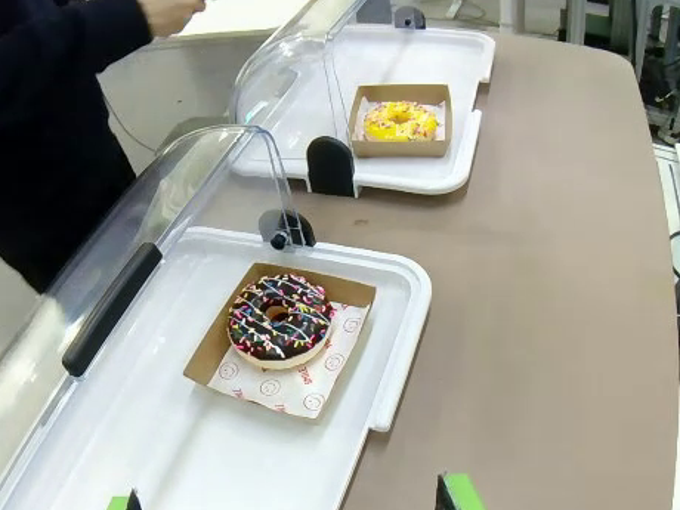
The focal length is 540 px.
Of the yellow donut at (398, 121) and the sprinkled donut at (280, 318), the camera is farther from the yellow donut.
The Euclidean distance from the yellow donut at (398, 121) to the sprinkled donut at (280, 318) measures 34.4 centimetres.
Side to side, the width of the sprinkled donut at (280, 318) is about 9.1 centimetres.
